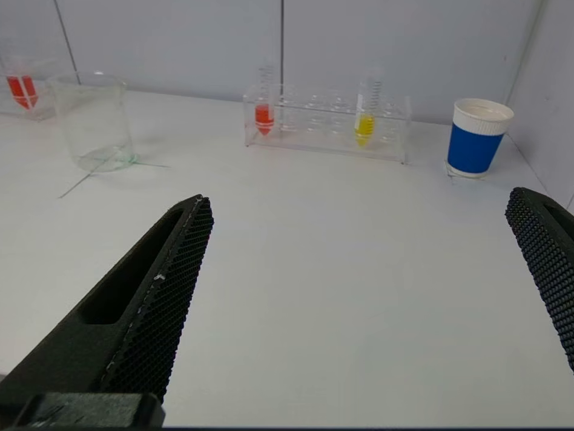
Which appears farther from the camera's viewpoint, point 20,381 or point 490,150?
point 490,150

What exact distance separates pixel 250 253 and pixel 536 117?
48.0 cm

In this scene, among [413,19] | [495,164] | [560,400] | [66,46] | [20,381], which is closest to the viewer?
[20,381]

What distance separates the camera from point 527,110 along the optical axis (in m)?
0.588

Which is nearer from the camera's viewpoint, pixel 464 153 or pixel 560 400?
pixel 560 400

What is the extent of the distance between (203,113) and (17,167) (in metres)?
0.278

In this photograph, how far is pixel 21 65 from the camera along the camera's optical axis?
0.628 meters

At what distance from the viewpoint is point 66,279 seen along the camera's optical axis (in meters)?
0.368

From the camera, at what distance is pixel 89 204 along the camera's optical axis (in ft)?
1.521

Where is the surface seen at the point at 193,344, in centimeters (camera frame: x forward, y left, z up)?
(31.0, 7.1, -9.9)

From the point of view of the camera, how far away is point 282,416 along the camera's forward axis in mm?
263

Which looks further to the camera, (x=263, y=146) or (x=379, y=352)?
(x=263, y=146)

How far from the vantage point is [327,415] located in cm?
26.1

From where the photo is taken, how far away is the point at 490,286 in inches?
14.07

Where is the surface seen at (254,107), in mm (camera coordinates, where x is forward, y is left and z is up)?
(571, 45, 153)

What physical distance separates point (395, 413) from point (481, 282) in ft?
0.552

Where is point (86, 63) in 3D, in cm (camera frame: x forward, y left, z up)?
(77.9, 37.2, 28.2)

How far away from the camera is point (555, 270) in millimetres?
90

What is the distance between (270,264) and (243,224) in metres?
0.071

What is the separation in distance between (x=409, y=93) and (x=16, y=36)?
0.723 metres

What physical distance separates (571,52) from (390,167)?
28.0 cm

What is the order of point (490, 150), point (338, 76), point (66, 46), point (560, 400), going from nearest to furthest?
point (560, 400) → point (490, 150) → point (338, 76) → point (66, 46)

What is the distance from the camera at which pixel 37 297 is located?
1.150 ft
